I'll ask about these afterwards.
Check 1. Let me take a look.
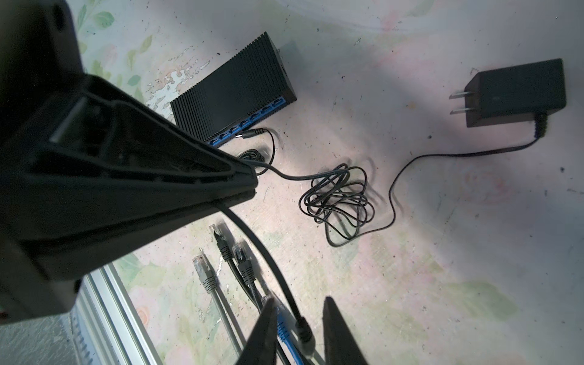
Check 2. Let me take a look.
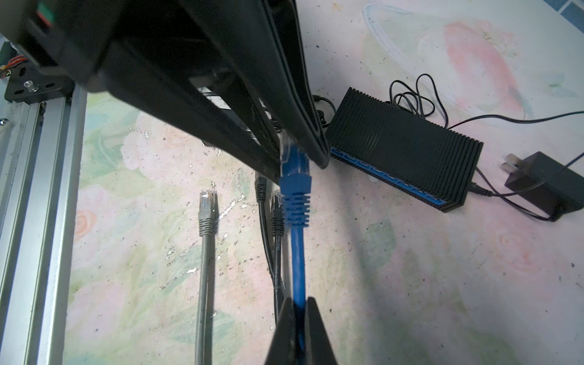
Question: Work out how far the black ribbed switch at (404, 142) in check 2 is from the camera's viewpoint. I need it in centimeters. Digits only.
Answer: 20.4

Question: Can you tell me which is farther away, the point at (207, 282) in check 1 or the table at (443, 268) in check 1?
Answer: point at (207, 282) in check 1

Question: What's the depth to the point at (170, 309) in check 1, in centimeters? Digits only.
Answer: 26.9

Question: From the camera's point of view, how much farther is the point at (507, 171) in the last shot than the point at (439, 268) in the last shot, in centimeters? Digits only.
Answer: 3.7

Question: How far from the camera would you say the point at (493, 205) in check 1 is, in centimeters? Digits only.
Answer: 17.2

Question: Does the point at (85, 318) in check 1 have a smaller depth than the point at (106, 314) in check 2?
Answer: No

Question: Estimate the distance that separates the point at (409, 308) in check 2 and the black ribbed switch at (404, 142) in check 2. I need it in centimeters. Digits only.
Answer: 14.3

